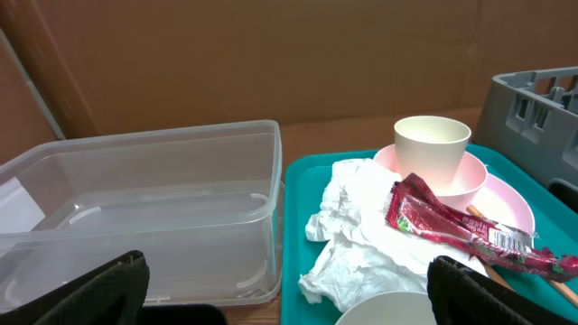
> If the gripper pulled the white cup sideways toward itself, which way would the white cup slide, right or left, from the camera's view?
Left
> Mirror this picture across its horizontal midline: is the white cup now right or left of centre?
Right
